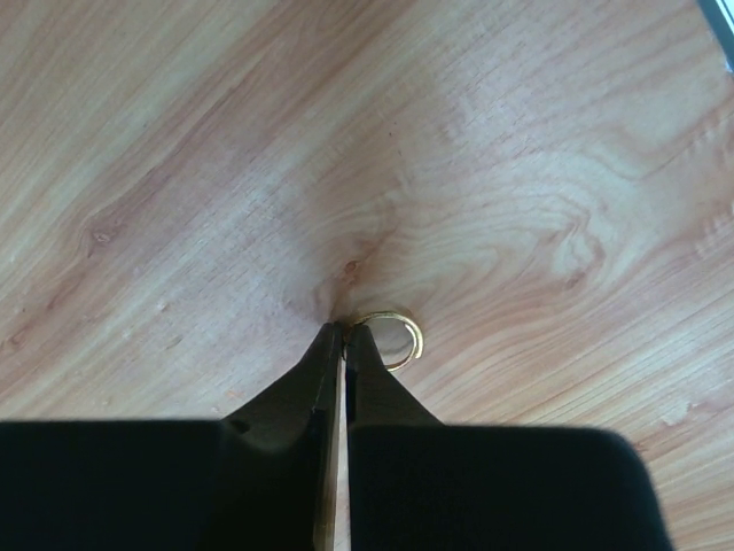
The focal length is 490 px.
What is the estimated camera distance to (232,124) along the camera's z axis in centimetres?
12.2

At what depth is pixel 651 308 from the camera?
0.145 meters

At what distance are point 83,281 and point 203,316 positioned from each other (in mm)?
36

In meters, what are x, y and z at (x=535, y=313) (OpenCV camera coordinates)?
(0.050, 0.011, 0.147)

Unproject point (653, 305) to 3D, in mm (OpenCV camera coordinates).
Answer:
(85, 9, 145)

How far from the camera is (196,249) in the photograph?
14.0 cm

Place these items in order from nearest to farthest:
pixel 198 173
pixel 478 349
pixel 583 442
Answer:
pixel 583 442
pixel 198 173
pixel 478 349

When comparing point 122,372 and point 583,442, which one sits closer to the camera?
point 583,442

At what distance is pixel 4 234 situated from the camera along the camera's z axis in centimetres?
13.9

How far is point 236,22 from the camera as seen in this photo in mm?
110

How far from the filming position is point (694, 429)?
0.168 m

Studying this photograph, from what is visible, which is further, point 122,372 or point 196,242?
point 122,372

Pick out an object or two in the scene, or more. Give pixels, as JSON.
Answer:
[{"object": "small gold ring", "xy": [419, 341]}]

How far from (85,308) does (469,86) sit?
12.8 centimetres

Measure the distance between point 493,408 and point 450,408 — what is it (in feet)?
0.048

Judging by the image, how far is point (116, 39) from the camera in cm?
11.3

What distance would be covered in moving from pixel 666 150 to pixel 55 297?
0.577ft

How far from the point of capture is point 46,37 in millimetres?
113
